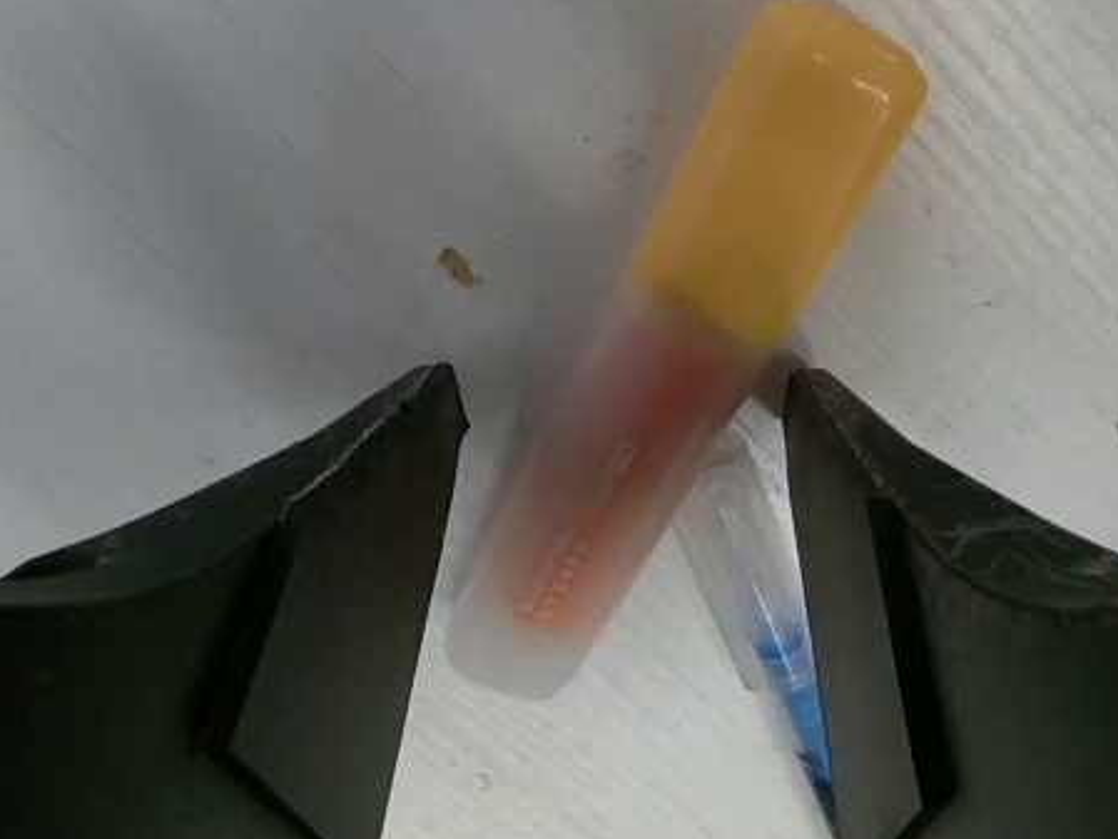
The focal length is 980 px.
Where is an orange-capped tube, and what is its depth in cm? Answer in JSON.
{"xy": [812, 108], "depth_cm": 12.5}
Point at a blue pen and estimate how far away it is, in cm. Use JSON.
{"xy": [730, 531], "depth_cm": 16.2}
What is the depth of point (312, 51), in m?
0.13
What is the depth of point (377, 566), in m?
0.11
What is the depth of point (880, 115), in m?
0.13
